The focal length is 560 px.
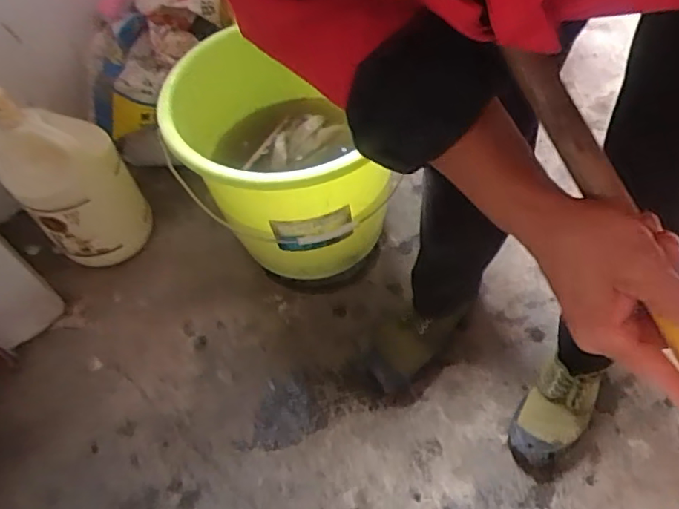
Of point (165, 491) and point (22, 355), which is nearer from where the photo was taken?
point (165, 491)

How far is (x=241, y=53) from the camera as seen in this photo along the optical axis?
1.011m

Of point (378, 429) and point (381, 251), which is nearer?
point (378, 429)

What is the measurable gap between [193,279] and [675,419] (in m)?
0.830

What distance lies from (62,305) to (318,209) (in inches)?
22.14

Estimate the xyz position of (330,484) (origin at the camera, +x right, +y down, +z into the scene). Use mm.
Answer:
(-12, 331, 801)

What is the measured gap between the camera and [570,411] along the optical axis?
76.4 cm

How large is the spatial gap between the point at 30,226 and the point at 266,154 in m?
0.557

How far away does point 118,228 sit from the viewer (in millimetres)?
952

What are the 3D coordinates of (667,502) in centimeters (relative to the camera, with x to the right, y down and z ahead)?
(44.6, 33.8, 72.9)

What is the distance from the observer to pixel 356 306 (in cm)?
95.6

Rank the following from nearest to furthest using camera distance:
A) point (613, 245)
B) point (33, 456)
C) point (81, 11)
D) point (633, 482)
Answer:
point (613, 245), point (633, 482), point (33, 456), point (81, 11)

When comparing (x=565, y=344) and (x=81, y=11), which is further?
(x=81, y=11)

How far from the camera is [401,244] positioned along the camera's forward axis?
40.27 inches

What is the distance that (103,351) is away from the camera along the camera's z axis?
0.966m

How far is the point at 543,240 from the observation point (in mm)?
293

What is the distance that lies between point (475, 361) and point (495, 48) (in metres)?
0.645

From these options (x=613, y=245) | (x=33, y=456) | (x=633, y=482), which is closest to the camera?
(x=613, y=245)

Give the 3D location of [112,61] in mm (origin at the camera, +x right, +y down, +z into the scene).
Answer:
(-385, -328, 973)

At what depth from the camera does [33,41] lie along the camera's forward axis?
0.976m

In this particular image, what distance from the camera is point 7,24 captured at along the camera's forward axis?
96.7 cm

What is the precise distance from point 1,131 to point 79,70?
20.8cm

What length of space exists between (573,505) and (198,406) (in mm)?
572
